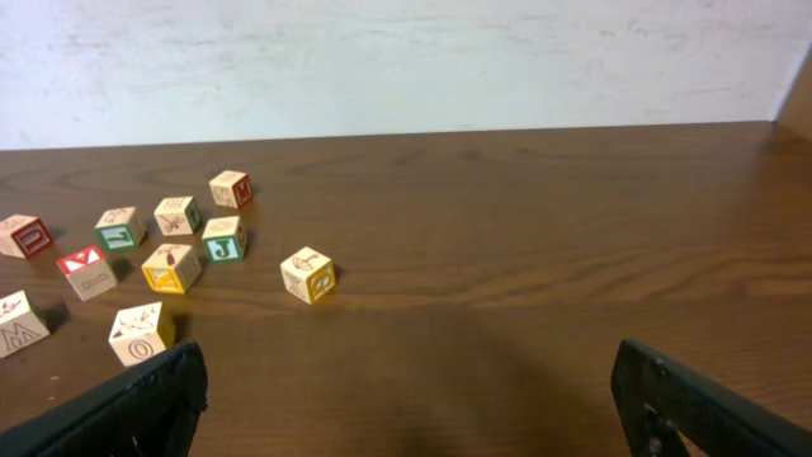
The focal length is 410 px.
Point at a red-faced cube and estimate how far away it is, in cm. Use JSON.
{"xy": [84, 271], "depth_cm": 33.9}
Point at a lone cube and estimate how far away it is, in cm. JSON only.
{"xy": [308, 274], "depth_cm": 32.2}
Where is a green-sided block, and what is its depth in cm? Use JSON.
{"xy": [118, 227], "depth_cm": 39.1}
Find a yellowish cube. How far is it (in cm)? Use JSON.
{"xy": [170, 268], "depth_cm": 33.6}
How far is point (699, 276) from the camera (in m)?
0.349
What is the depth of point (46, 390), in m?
0.278
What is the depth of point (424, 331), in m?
0.310
